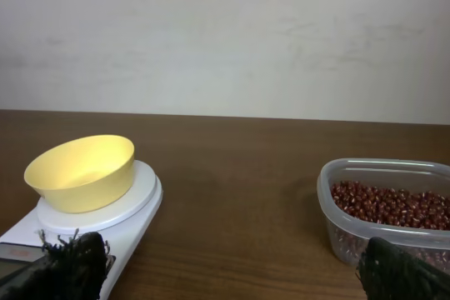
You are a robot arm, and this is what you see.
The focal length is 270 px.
[request] Looking at the image, is the red-brown beans at (393,207) situated on the gripper's left or right?
[reply] right
[request] What depth would a depth sensor at the camera report for the red-brown beans at (393,207)?
[reply] about 0.291 m
